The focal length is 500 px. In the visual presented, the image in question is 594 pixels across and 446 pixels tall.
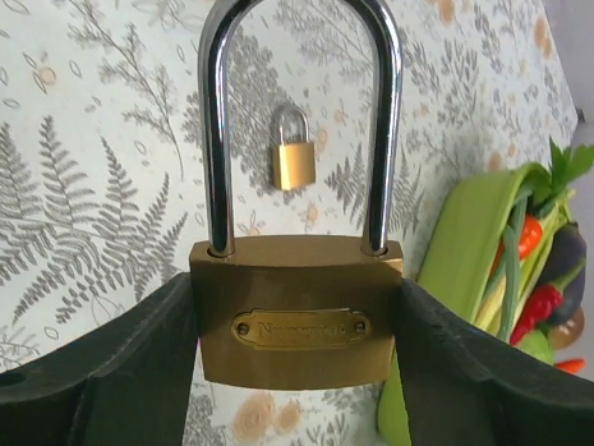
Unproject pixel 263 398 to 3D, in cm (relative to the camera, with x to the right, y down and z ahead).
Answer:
(-2.6, 13.5, 38.6)

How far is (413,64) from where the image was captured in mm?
459

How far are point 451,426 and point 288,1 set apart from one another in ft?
1.03

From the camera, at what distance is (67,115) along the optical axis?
0.813ft

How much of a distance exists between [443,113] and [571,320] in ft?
1.01

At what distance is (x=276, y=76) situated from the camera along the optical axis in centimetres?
34.3

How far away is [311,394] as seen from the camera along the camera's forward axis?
1.410 ft

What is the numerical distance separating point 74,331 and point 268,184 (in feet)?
0.51

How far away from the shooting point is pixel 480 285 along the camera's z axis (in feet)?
1.50

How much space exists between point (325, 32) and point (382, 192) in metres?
0.28

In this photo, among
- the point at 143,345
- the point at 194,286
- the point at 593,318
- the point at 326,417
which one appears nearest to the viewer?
the point at 143,345

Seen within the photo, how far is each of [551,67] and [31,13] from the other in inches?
27.66

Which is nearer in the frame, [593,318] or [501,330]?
[501,330]

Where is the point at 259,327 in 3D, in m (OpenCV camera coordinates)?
(-0.010, 0.029, 0.138)

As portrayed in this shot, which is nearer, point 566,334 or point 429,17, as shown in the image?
point 429,17

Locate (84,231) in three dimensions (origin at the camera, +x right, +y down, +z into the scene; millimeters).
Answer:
(-112, 5, 264)

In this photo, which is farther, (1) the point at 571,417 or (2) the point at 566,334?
(2) the point at 566,334

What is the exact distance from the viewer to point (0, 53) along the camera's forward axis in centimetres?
22.3

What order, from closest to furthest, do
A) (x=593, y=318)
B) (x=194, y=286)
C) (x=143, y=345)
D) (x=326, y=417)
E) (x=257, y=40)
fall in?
(x=143, y=345) < (x=194, y=286) < (x=257, y=40) < (x=326, y=417) < (x=593, y=318)

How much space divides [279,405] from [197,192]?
195 mm

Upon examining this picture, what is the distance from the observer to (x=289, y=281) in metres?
0.13

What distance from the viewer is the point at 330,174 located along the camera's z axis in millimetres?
400

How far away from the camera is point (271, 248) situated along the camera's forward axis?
0.461 feet
